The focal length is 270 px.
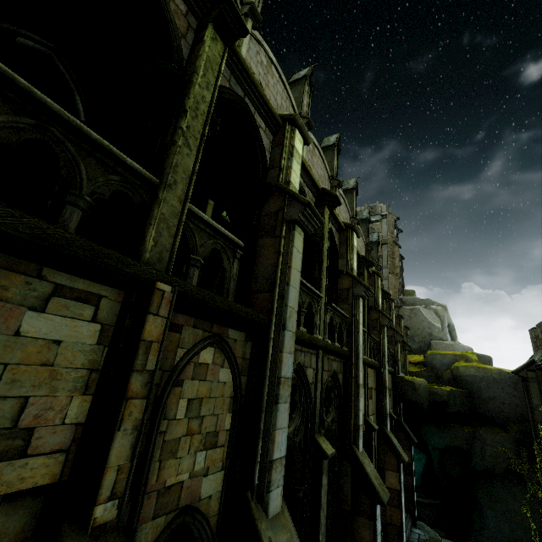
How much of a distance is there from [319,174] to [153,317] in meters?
18.2

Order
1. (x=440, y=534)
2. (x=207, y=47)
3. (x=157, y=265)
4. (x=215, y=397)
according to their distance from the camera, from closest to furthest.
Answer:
(x=157, y=265) < (x=215, y=397) < (x=207, y=47) < (x=440, y=534)

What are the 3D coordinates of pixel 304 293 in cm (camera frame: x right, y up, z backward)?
(92, -61, -742)

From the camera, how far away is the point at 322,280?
8641 mm

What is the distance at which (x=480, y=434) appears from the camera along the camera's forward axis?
1959 centimetres

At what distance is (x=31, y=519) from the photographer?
7.72 feet

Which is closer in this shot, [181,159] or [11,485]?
[11,485]

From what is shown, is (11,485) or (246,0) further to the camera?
(246,0)

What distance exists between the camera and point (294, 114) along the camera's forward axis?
7121 millimetres

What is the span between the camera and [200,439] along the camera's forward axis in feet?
13.1

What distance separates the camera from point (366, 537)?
809 cm

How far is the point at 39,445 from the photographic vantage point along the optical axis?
239 cm

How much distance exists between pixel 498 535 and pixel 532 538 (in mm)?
1761

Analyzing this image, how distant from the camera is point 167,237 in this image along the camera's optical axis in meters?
3.68

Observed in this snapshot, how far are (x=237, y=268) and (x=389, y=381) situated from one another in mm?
14425

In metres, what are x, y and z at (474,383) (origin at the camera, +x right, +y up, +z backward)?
(16.32, -8.99, -21.72)

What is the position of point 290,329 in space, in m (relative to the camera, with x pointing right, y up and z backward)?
(0.39, -1.19, -5.50)

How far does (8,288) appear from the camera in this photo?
230 centimetres

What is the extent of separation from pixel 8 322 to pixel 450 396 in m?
26.5

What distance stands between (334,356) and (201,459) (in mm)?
6145

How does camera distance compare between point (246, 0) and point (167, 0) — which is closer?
point (167, 0)

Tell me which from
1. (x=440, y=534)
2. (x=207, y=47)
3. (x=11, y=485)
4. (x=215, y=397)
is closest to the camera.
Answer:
(x=11, y=485)

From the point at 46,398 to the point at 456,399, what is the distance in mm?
26397
